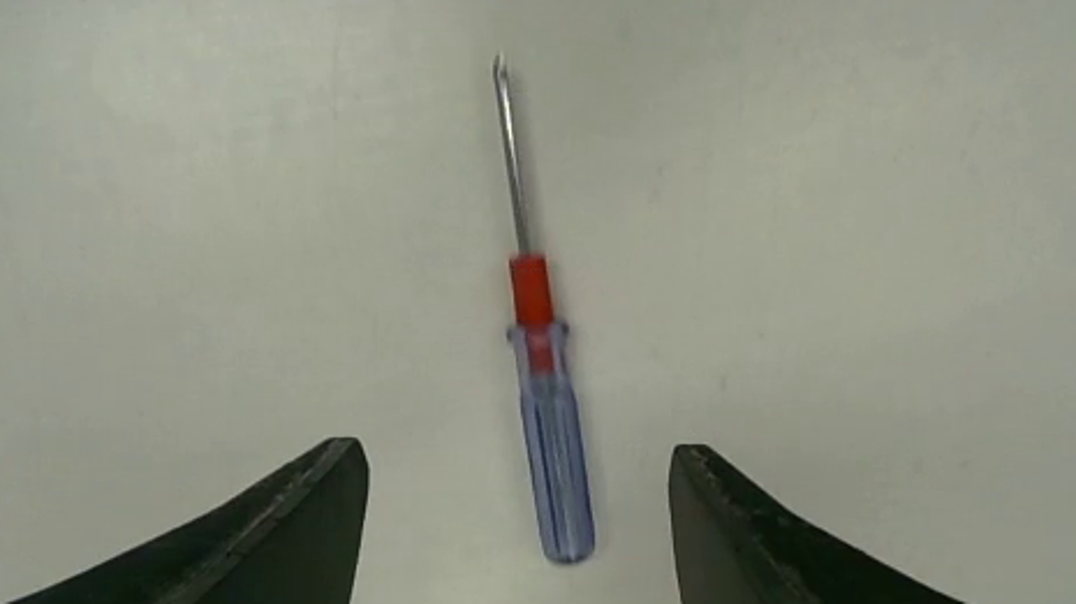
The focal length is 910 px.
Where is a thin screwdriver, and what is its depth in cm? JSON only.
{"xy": [547, 394], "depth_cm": 28.6}
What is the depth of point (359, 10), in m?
0.28
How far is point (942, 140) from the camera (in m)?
0.29
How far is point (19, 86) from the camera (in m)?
0.27
